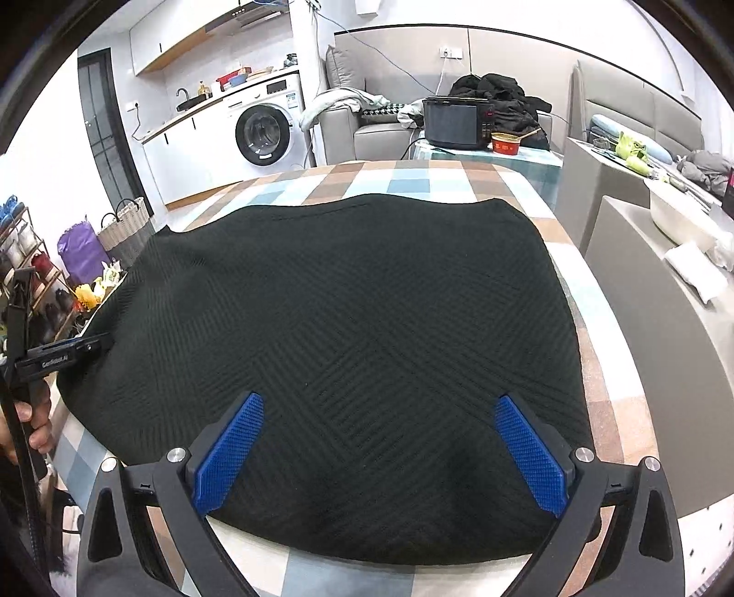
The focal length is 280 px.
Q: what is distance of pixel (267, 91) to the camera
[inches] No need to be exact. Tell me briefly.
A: About 54 inches.
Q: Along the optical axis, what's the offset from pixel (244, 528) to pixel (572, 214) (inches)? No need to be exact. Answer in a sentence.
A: The gap is 20 inches.
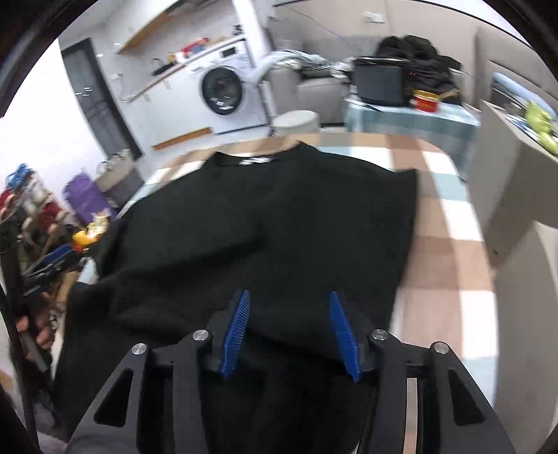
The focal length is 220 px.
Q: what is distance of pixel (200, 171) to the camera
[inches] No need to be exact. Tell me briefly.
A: About 16 inches.
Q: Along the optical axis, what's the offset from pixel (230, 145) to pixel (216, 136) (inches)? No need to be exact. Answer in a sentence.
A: The gap is 60 inches.
